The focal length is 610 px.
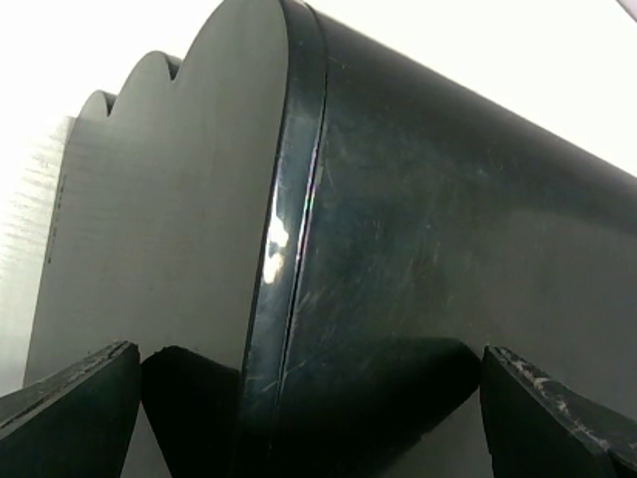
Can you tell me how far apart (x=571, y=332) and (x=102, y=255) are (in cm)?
14.0

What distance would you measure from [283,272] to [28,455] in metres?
0.051

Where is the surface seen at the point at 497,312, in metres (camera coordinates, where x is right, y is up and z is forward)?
(0.043, -0.018, 0.145)

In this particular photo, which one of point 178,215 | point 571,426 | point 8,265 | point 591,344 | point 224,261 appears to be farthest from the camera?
point 8,265

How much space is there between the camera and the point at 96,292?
18.7 centimetres

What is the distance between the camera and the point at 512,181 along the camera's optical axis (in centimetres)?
14.8

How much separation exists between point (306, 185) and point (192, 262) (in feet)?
0.116

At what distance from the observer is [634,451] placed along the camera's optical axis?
0.079 meters

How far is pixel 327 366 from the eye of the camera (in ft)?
0.377

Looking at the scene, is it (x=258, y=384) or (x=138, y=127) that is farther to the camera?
(x=138, y=127)

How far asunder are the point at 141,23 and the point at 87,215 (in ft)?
0.379

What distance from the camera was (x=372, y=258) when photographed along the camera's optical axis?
12.1 cm

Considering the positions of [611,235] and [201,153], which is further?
[611,235]

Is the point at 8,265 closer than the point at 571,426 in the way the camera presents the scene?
No

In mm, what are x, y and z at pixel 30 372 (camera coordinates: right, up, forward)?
(-119, -55, 248)

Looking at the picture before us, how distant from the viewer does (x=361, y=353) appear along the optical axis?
4.72 inches

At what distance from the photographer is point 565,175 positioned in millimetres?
164

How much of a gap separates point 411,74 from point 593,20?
1.421 ft

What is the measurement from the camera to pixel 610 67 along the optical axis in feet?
1.670

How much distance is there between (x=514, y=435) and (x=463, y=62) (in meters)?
0.334

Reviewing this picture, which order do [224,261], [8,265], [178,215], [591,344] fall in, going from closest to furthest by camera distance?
[224,261] → [178,215] → [591,344] → [8,265]

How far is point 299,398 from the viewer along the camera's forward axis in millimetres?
112

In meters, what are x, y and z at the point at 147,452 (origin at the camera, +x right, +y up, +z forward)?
(-0.039, -0.048, 0.134)
